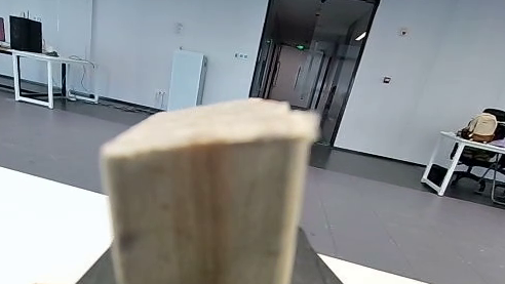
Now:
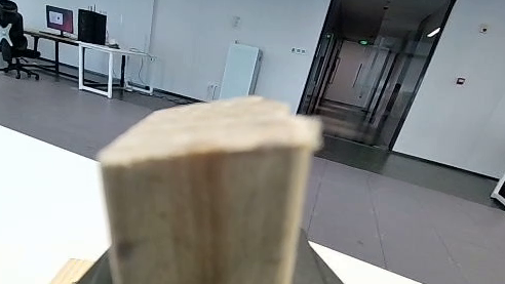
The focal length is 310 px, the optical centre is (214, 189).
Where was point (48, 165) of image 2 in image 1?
out of view
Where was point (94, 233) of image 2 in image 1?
[45, 254]
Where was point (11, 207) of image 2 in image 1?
out of view
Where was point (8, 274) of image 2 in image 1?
out of view
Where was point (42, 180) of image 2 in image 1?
out of view
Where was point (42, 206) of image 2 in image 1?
out of view
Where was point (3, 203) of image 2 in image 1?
out of view
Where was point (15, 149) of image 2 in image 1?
out of view
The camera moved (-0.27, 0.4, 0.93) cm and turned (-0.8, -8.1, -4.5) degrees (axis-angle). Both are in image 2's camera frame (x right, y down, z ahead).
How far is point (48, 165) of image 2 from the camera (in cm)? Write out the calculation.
Match in image 1: out of view, so can't triangulate
Estimated depth ≈ 55.2 cm
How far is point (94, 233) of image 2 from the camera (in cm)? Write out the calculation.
Match in image 1: (45, 254)
Lens distortion: small
With the camera's turn undone = (45, 254) rotated by (0.8, 8.1, 4.5) degrees = (94, 235)
Parallax in y = 235 - 233 = 2 px, too small to triangulate
Estimated depth ≈ 40.1 cm
